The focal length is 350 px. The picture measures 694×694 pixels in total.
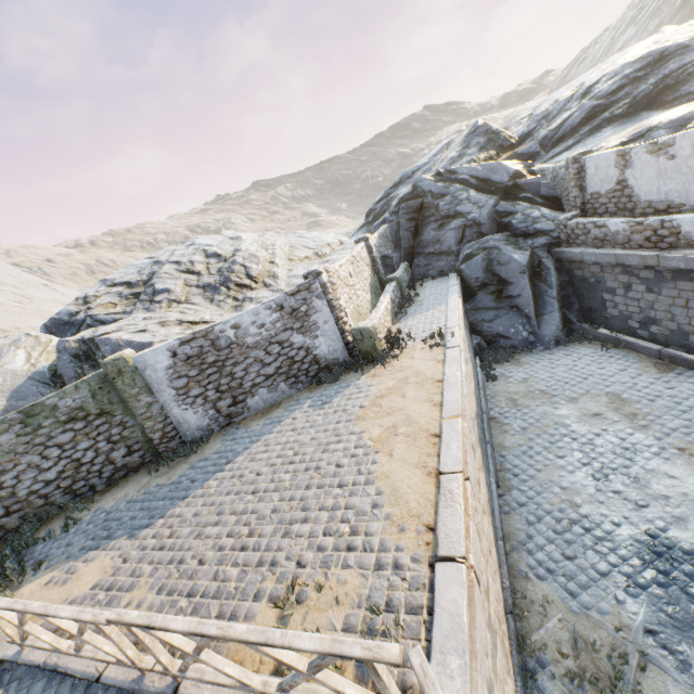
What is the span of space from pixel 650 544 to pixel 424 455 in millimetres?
4769

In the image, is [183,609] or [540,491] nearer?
[183,609]

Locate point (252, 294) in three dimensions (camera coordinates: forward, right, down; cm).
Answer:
(1608, -440, -244)

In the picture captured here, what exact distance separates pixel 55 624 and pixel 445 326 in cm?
1056

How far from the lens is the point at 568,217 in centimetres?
1352

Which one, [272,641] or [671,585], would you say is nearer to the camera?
[272,641]

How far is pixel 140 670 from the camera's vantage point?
4.43 meters

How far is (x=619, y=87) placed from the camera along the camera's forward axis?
1920 cm

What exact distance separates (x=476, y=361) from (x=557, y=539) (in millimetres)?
7983

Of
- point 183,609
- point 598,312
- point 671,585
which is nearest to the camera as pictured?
point 183,609

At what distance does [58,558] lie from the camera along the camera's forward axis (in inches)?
298

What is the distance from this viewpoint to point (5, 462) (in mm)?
8984

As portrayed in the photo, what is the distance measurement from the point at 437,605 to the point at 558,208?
56.0ft

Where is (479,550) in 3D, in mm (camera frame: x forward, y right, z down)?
(5199, 1990, 3046)

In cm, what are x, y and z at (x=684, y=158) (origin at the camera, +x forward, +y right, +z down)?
(974, 948, -528)

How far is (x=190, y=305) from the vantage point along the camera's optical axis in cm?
1540

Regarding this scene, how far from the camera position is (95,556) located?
7.12 m

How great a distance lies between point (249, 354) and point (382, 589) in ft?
23.9

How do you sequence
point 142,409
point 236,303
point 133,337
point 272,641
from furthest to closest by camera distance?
1. point 236,303
2. point 133,337
3. point 142,409
4. point 272,641

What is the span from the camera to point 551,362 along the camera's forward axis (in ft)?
42.8

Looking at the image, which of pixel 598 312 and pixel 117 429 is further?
pixel 598 312

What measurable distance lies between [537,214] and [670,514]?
1241cm

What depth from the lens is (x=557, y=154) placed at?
64.1ft
